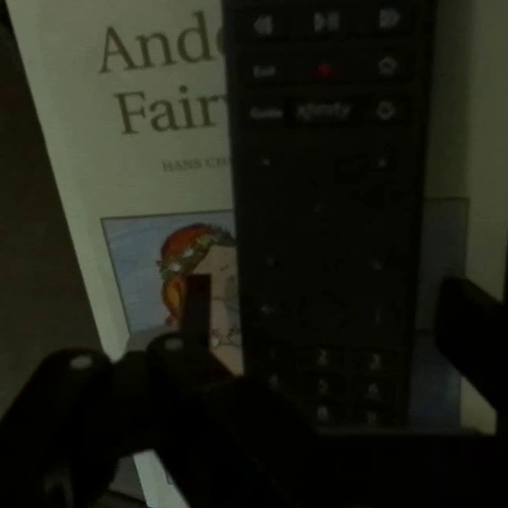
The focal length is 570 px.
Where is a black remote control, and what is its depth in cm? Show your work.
Pixel: (327, 204)
Edge pixels: (233, 186), (422, 186)
Size in pixels = 422 − 233 = 189 px
Real size ≈ 4.1 cm
Depth = focal length × real size / size in pixels = 570 × 4.1 / 189 = 12.4 cm
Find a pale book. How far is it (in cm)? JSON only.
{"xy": [75, 87], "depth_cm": 15.5}
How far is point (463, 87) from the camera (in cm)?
12.7
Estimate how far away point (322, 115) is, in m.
0.120
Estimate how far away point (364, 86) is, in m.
0.116
